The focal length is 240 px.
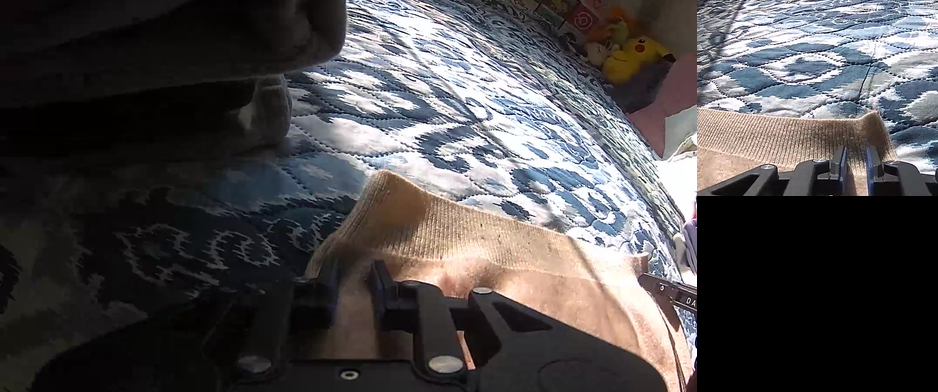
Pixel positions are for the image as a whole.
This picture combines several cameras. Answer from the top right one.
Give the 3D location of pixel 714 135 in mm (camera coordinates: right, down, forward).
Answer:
(-90, 32, 193)

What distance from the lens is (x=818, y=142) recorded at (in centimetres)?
15.7

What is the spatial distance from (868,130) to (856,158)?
20 millimetres

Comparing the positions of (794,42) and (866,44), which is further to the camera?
(794,42)

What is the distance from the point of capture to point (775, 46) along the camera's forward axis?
0.29 metres

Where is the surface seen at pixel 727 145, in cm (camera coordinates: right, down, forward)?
(-7.3, 3.7, 18.0)

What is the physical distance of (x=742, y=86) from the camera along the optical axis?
9.64 inches

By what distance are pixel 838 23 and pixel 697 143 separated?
222mm

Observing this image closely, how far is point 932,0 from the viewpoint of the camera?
0.33 m

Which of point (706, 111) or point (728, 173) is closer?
point (728, 173)

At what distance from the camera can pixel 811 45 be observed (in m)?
0.28

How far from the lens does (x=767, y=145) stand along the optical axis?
172 millimetres

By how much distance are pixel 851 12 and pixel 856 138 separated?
0.776 ft

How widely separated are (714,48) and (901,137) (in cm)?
30.2

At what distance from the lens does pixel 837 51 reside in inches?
9.96

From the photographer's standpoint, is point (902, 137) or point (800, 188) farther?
point (902, 137)

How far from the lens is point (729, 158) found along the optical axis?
0.17m
